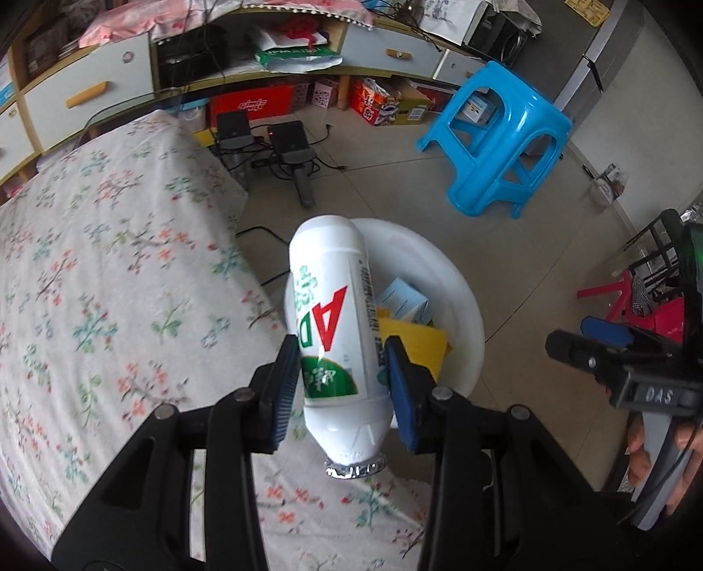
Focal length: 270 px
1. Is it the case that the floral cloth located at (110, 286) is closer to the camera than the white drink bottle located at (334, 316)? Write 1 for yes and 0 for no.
0
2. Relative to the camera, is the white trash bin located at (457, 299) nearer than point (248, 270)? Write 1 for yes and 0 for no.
0
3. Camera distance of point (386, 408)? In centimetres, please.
10.0 cm
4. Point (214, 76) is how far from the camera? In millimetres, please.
519 mm
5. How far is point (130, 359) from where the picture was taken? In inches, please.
5.3 in
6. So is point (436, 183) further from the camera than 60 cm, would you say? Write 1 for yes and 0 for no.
1
